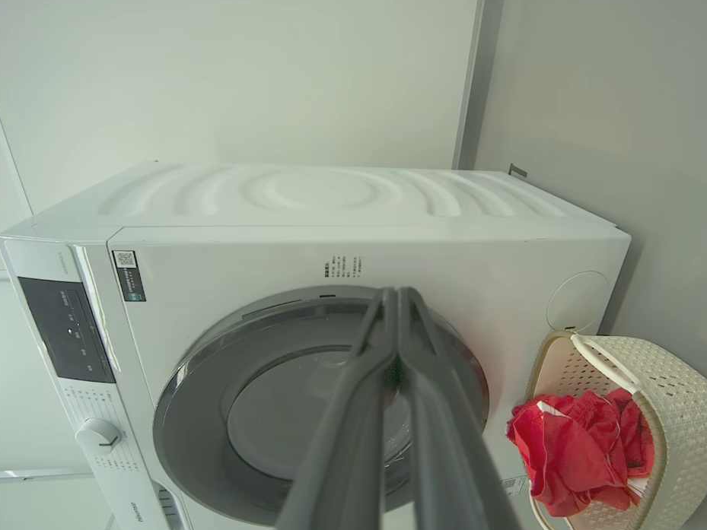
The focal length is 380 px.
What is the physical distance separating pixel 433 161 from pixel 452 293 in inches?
24.37

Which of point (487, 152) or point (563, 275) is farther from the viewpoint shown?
point (487, 152)

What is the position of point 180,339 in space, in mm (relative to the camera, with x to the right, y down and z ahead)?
(-222, 97, 489)

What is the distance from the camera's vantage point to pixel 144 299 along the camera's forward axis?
18.32 inches

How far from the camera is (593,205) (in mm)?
610

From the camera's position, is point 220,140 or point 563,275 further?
point 220,140

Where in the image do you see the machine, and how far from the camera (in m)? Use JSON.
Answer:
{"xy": [324, 212], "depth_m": 0.534}

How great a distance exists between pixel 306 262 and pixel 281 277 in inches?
1.41

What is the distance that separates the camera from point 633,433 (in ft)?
1.363

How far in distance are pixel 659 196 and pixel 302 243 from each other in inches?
19.20

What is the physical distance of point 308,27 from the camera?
2.877 ft

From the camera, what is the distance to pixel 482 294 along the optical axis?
466 millimetres

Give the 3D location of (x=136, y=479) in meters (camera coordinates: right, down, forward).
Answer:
(-0.358, 0.353, 0.600)

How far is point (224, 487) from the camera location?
552mm

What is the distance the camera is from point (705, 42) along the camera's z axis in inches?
16.51

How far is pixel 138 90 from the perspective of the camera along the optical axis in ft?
3.110

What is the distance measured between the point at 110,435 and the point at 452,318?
20.94 inches
